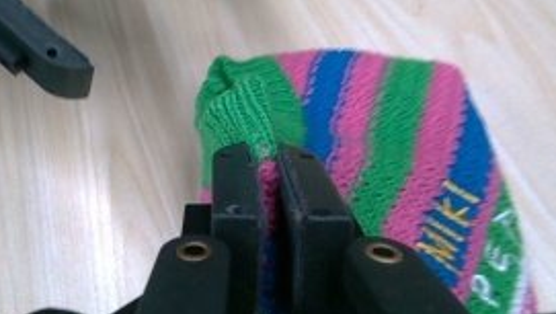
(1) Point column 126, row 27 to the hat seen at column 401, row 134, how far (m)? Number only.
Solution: 0.161
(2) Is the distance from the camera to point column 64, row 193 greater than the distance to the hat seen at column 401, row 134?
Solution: yes
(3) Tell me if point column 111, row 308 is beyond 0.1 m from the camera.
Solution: yes
